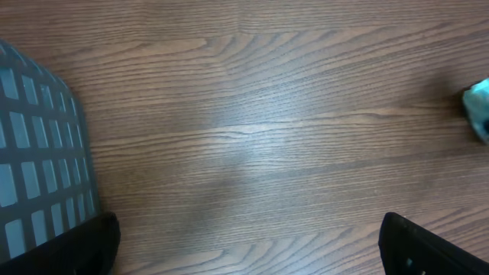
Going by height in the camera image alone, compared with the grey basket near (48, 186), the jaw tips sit lower.
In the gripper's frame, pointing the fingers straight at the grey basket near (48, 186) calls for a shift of 6.4 inches to the left and 2.1 inches down.
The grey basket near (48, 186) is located 7.7 inches from the end effector's fingertips.
